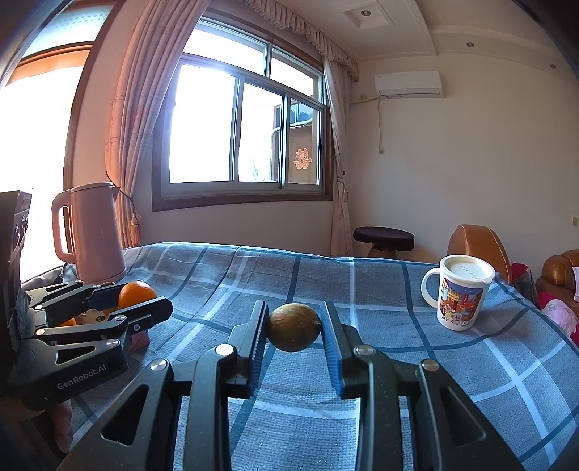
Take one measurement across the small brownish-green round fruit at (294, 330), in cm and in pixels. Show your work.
Real span ≈ 2.6 cm
Edges: (282, 305), (304, 349)
Span in pixels = √((304 - 282)² + (349 - 305)²) = 49 px
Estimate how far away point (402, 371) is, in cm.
6.6
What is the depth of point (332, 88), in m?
1.829
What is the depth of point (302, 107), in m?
1.925
